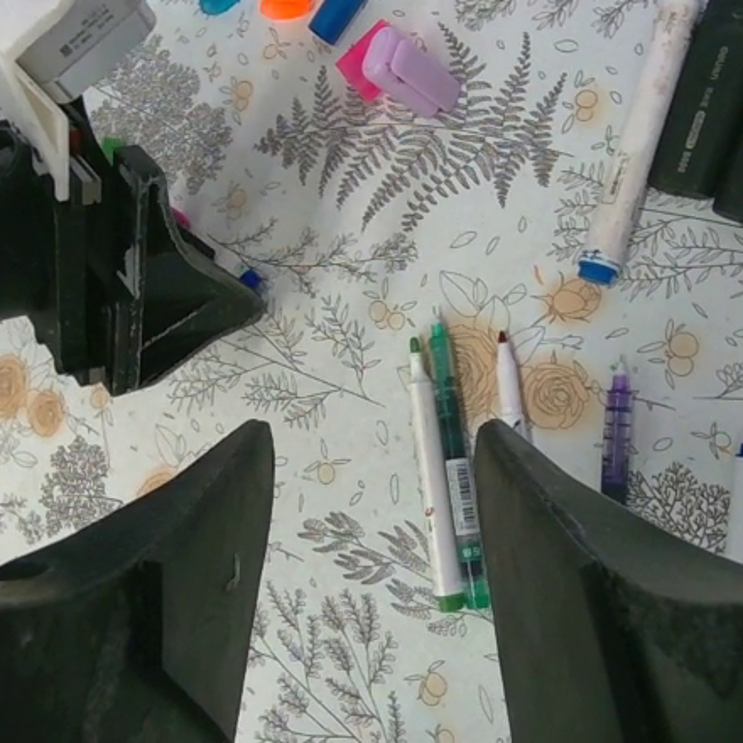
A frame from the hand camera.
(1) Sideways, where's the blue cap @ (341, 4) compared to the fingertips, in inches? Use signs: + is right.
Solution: -0.6
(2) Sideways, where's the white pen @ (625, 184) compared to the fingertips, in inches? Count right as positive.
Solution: 3.7
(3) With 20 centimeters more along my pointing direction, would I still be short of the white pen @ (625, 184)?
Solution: no
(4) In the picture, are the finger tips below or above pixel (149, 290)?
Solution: below
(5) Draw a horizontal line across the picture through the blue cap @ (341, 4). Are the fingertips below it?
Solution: yes
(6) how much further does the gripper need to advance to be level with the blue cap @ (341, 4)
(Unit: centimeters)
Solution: 27.0
